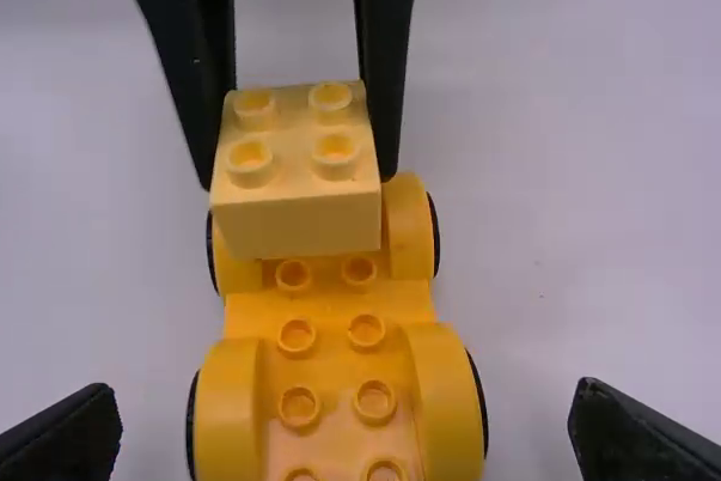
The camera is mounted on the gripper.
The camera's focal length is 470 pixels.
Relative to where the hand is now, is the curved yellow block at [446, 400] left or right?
right

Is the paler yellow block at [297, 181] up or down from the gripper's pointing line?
up

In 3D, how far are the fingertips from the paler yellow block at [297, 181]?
5 cm

